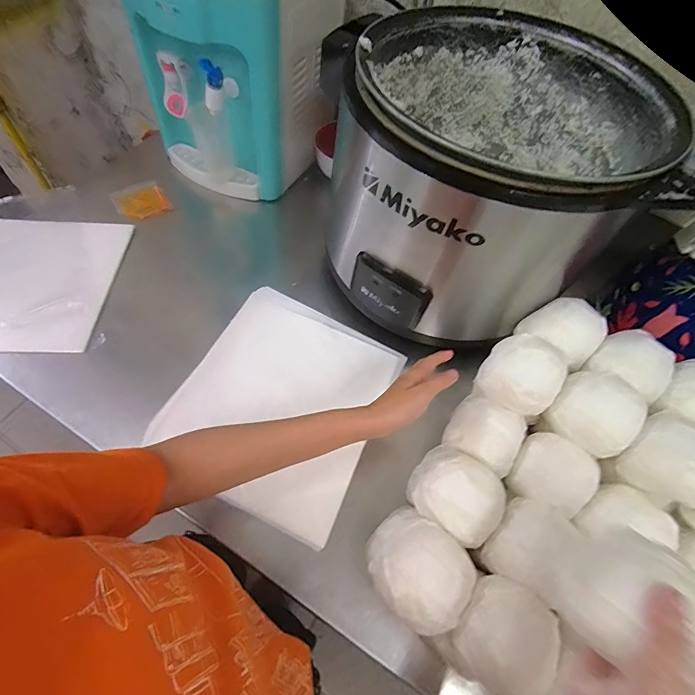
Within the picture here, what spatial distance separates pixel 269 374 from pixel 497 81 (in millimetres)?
549

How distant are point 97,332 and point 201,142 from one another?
0.385 meters

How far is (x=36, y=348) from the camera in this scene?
1.667ft

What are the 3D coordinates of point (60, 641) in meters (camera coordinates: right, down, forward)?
(-0.130, 0.132, 0.175)

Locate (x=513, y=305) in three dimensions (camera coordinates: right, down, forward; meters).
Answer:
(0.209, -0.057, 0.507)

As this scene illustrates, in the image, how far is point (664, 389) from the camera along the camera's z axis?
0.468m

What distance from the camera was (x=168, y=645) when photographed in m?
0.218

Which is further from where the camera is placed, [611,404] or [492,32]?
[492,32]

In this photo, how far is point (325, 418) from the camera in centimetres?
39.6

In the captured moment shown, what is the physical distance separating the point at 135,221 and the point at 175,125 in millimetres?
204

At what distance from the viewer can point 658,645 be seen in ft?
0.879

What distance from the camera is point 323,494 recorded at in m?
0.479

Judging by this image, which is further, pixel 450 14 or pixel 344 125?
pixel 450 14

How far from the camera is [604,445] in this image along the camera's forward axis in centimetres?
42.8

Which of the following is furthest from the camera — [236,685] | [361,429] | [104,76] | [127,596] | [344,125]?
[104,76]

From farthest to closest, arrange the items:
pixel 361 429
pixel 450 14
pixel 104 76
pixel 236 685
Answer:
1. pixel 104 76
2. pixel 450 14
3. pixel 361 429
4. pixel 236 685

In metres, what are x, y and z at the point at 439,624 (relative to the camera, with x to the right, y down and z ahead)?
(0.078, 0.241, 0.369)

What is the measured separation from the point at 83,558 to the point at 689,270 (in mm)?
662

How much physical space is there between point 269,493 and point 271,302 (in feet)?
0.902

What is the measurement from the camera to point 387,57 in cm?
48.3

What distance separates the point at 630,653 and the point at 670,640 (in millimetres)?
24

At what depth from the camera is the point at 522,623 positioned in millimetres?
364
